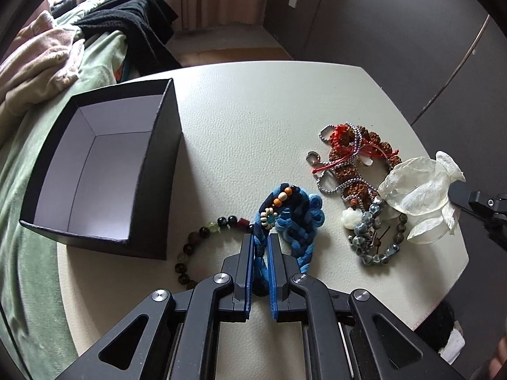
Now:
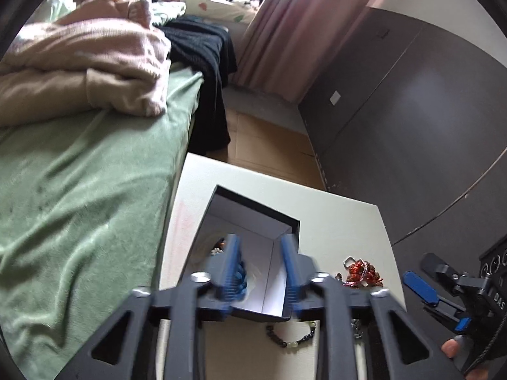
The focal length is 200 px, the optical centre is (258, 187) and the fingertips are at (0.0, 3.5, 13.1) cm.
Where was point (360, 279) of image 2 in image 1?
[354, 152]
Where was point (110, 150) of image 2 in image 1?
[32, 137]
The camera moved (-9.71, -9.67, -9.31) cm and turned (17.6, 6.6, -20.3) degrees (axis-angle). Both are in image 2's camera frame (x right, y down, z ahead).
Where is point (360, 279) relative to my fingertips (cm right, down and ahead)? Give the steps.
Match in image 1: (354, 152)
Lens distortion: too large to triangulate
Estimated depth ≈ 25.9 cm
Right of the camera ≈ 15.9 cm
Down from the camera ≈ 14.3 cm
From the fingertips = (right, down, depth) - fingertips = (15.9, 14.3, 25.9) - (0.0, 3.5, 13.1) = (15.9, 10.8, 12.8) cm
Would closing now pinch that exact spot? no
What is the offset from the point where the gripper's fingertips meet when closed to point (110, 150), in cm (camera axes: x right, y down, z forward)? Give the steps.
Match in image 1: (32, 137)
Lens distortion: too large to triangulate
Estimated depth ≈ 22.7 cm
Right of the camera ≈ -21.4 cm
Down from the camera ≈ -5.4 cm
From the fingertips = (right, down, depth) - fingertips = (-21.4, -5.4, 22.7) - (0.0, 3.5, 13.1) = (-21.4, -8.9, 9.6) cm
Would closing now pinch that exact spot? no
